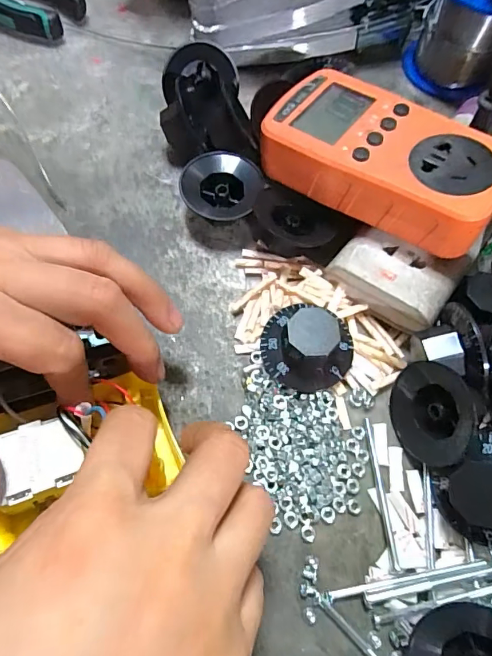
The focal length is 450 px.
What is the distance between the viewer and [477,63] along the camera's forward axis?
32.1 centimetres

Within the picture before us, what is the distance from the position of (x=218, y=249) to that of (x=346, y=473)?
5.81 inches

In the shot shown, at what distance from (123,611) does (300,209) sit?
21.8 cm

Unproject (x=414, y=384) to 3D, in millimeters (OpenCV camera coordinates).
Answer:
(83, 29, 221)

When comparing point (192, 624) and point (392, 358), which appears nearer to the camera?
point (192, 624)

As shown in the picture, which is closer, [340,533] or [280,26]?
[340,533]

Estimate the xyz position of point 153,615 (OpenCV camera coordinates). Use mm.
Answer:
(-24, 74, 112)

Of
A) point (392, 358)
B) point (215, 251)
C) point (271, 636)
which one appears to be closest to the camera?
point (271, 636)

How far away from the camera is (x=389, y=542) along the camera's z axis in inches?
8.12

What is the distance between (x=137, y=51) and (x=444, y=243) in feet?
0.88

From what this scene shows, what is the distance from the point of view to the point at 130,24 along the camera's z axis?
0.35 metres

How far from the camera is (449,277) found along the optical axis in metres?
0.24

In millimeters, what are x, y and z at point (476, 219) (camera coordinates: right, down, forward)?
(107, -50, 210)

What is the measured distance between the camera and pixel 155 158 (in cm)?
29.9

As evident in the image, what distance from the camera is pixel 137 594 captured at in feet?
0.37

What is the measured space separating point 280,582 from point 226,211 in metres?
0.20

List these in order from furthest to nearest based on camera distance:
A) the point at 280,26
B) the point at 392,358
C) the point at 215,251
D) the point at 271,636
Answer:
1. the point at 280,26
2. the point at 215,251
3. the point at 392,358
4. the point at 271,636

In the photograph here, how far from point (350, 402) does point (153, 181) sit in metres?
0.18

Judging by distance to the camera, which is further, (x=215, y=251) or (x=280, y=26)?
(x=280, y=26)

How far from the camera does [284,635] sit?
0.623ft

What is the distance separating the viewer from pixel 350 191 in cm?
23.7

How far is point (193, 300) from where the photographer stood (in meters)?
0.26

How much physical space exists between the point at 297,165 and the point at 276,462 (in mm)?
157
